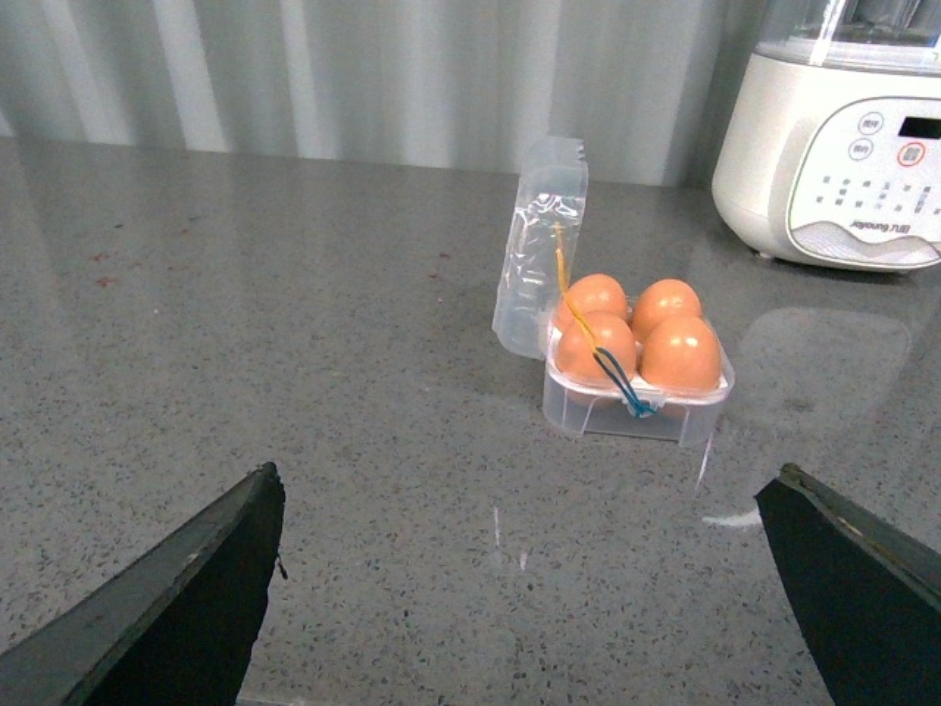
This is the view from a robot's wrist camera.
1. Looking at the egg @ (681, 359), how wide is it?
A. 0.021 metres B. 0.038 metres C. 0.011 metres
B
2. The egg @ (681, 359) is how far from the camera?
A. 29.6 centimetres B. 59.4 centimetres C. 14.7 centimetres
A
